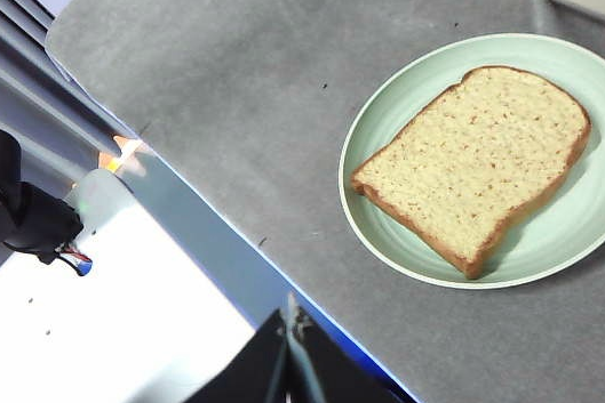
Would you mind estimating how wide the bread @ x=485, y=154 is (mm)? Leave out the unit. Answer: 141
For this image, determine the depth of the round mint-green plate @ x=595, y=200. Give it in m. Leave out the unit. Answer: 0.323
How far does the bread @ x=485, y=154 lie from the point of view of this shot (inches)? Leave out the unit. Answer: 13.9
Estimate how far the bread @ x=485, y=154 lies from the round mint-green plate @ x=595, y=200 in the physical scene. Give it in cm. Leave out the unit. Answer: 7.2
